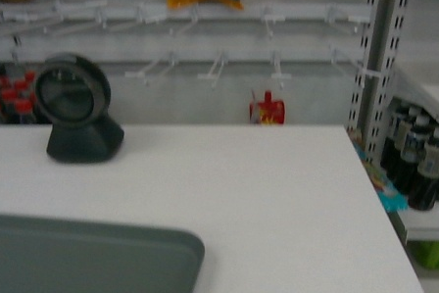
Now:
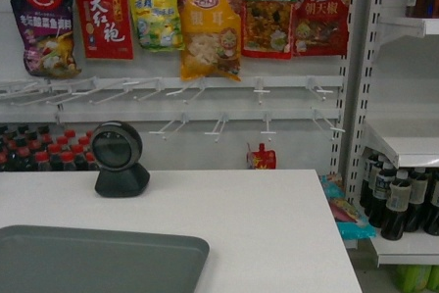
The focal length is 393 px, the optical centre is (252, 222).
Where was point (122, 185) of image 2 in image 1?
[85, 147]
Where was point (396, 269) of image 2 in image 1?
[418, 242]
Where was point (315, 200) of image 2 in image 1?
[348, 170]
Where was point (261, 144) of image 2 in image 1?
[267, 92]
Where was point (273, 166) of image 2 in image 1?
[281, 120]
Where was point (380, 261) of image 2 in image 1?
[408, 237]
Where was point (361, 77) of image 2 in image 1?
[393, 8]
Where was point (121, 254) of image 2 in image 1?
[75, 254]
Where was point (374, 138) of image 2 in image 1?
[408, 87]
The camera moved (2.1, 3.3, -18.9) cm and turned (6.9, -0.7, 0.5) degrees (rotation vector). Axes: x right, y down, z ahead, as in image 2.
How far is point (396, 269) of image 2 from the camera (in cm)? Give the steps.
Same point in image 1: (418, 242)
Lens distortion: small
Corrected for the turn = (418, 242) rotated by (-6.9, 0.7, -0.5) degrees = (426, 289)
Parallax in x = 426 - 396 = 30 px
Pixels from centre = 426 - 252 = 174 px
Depth = (focal length * move right - pixels from centre * move ahead) / parallax = (393 * 2.1 - 174 * (-18.9)) / 30 = (825.3 - (-3288.6)) / 30 = 4113.9 / 30 = 137.1 cm
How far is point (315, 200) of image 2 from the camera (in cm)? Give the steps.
Same point in image 1: (348, 170)
Lens distortion: small
Corrected for the turn = (348, 170) rotated by (-6.9, 0.7, -0.5) degrees = (352, 217)
Parallax in x = 352 - 315 = 37 px
Pixels from centre = 352 - 252 = 100 px
Depth = (focal length * move right - pixels from centre * move ahead) / parallax = (393 * 2.1 - 100 * (-18.9)) / 37 = (825.3 - (-1890)) / 37 = 2715.3 / 37 = 73.4 cm
